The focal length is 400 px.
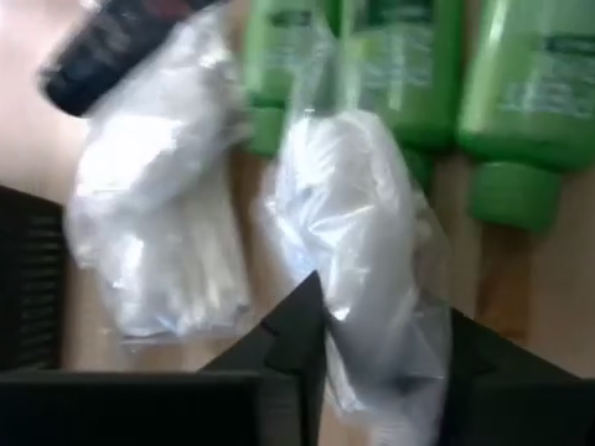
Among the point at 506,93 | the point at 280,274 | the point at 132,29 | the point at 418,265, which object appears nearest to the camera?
the point at 418,265

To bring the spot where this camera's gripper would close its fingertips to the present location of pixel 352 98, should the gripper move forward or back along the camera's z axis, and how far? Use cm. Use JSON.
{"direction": "forward", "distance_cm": 2.1}

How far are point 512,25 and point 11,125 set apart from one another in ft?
0.93

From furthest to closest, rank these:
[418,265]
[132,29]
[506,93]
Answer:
[132,29] > [506,93] > [418,265]

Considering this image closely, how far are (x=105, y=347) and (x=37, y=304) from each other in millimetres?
50

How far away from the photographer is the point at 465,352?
0.203ft

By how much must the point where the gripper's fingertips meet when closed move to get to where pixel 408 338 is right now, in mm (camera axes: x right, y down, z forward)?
(5, 2, -34)

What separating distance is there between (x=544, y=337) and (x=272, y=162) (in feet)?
0.38

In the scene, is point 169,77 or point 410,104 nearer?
point 410,104

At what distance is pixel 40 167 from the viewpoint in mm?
242

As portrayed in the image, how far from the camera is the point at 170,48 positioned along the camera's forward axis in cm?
18.5

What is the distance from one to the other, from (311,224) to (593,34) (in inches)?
3.68

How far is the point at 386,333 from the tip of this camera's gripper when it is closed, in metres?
0.04

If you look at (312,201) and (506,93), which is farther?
(506,93)

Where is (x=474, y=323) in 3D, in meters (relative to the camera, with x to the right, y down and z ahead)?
(0.032, 0.019, 0.072)

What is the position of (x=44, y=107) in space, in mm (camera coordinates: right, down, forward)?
(-151, -69, 247)

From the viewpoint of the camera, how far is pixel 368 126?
0.279 feet

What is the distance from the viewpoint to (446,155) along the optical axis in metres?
0.14

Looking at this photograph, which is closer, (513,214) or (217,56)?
(513,214)

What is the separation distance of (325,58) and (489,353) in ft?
0.36

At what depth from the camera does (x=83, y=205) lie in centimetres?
16.3

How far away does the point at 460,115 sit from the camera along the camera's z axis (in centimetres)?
12.1

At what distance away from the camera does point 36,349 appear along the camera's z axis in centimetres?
21.8

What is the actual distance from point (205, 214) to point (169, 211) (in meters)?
0.01

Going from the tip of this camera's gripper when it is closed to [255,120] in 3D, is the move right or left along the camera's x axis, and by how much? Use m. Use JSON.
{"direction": "left", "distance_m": 0.031}

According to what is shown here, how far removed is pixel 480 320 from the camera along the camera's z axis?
127 mm

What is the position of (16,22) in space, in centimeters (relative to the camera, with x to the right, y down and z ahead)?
(-18.3, -13.1, 27.1)
